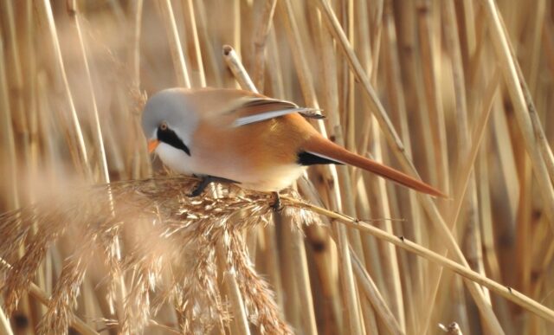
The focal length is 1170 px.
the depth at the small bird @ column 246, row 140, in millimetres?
561mm
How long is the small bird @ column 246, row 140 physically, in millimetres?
148mm
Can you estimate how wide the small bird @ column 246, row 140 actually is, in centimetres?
4.3cm
